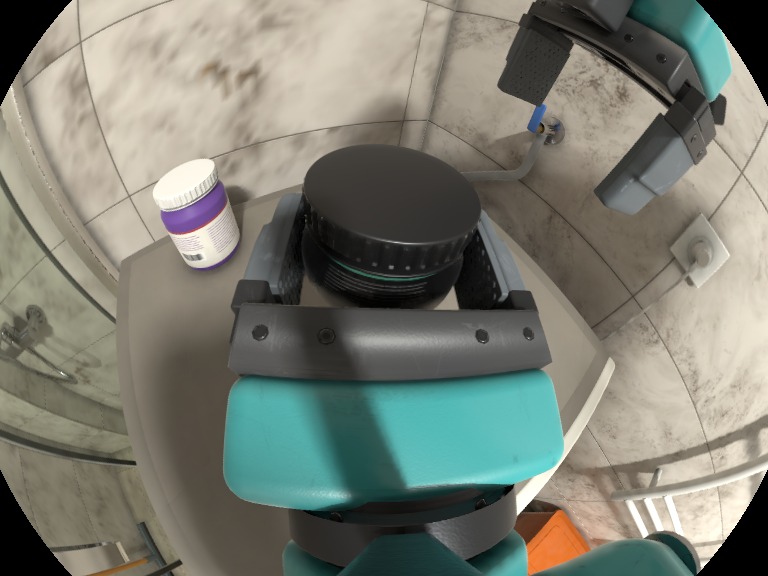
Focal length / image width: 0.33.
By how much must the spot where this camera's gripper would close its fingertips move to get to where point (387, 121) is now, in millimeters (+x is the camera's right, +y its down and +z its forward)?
(8, -344, 366)

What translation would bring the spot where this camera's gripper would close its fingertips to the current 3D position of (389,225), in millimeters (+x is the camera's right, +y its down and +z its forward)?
(2, 11, -48)

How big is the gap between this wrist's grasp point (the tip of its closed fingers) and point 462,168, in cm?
50.8

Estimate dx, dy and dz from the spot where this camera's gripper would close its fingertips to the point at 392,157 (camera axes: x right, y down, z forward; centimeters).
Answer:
(0.4, -2.9, -2.0)

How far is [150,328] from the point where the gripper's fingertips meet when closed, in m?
0.30

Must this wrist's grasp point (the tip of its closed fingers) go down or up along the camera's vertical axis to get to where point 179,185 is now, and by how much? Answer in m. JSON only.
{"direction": "up", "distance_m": 0.071}

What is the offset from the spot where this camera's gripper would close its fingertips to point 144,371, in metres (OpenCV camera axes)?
(-0.262, 0.123, 0.054)

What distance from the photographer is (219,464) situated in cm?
15.6

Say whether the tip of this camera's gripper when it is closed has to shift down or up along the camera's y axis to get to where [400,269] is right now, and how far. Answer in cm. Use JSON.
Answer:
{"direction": "down", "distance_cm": 2.5}

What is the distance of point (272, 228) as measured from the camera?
0.09 metres

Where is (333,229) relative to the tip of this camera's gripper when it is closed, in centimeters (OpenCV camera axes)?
(-1.6, 1.3, -4.9)

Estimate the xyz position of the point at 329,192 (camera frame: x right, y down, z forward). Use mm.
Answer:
(-20, -34, 86)

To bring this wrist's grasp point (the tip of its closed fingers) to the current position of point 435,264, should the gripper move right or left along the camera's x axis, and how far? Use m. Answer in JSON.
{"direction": "right", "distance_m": 0.018}

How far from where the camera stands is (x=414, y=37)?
0.34 meters

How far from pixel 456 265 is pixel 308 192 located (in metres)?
0.07

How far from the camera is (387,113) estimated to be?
47.4 centimetres

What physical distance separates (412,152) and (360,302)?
78 mm

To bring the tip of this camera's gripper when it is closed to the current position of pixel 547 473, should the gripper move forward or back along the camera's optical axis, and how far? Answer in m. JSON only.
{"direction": "forward", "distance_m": 0.055}

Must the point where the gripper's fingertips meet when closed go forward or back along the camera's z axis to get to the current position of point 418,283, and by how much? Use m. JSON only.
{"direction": "back", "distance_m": 0.030}

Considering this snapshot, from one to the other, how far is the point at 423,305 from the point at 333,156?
77 millimetres
